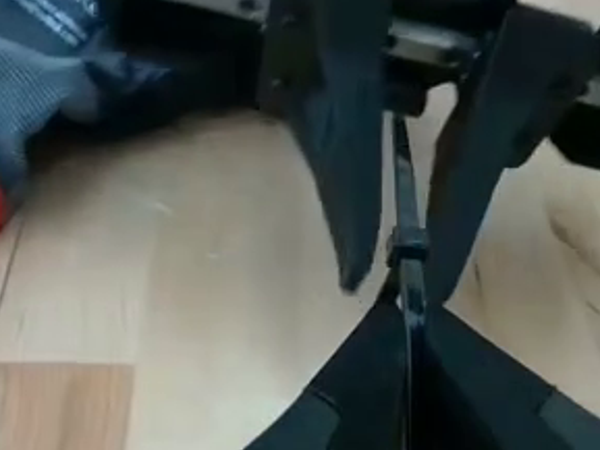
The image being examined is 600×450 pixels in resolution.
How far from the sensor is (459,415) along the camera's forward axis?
0.074 metres

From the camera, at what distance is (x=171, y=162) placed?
0.802ft

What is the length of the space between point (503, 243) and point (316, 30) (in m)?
0.109

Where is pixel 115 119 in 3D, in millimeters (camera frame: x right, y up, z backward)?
(-65, 37, -242)

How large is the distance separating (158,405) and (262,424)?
0.028m

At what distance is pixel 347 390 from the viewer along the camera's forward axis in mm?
73

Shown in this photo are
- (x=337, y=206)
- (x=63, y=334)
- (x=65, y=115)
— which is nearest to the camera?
(x=337, y=206)

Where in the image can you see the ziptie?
(405, 262)

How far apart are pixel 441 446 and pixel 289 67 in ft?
0.413

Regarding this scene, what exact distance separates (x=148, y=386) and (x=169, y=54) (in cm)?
10.2

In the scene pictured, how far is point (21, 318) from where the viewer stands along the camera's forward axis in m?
0.197

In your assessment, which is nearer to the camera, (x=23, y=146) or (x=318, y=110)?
(x=318, y=110)

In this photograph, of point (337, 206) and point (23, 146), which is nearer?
point (337, 206)

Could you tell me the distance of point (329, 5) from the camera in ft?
0.553

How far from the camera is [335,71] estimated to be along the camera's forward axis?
166mm

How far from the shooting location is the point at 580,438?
62mm

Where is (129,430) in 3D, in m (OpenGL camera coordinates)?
(-0.044, -0.053, -0.178)

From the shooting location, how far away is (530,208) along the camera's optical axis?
0.813 feet
